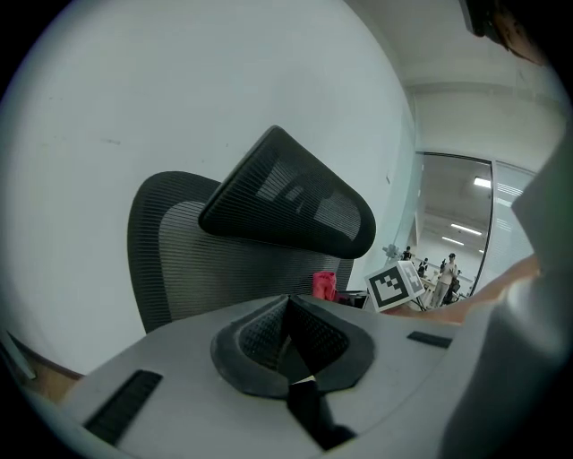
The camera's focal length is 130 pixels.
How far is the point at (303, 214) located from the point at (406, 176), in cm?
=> 123.8 centimeters
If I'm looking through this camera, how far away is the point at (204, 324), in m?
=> Depth: 0.060 meters.
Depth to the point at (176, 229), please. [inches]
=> It's 6.1 inches away.
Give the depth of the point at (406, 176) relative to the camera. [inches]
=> 34.2 inches.
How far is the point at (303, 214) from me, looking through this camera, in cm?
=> That's 22.4 centimeters.
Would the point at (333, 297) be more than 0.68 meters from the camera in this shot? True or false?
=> false
